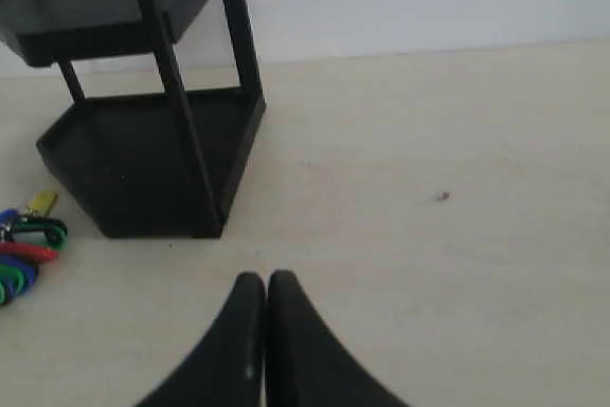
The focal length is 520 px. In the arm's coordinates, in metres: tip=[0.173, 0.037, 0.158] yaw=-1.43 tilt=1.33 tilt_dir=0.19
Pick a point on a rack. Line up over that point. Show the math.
Rack: pixel (151, 164)
Spot straight below the gripper: below the image
Gap right in the image ≈ -0.145 m
Gap up in the image ≈ 0.344 m
Image right, in the arm's axes = (cos(yaw), sin(yaw)) = (cos(-1.43), sin(-1.43)) = (0.140, -0.990)
Image up, in the arm's axes = (-sin(yaw), cos(yaw)) = (0.990, 0.140)
Move = gap right × image right + gap up × image up = -0.145 × (0.140, -0.990) + 0.344 × (0.990, 0.140) = (0.320, 0.192) m
Target = tip + move = (0.173, 0.037) + (0.320, 0.192) = (0.493, 0.229) m
Length of the move = √(0.320² + 0.192²) = 0.373 m
Already lined up (within 0.02 m)? 0.373 ≥ 0.02, so no
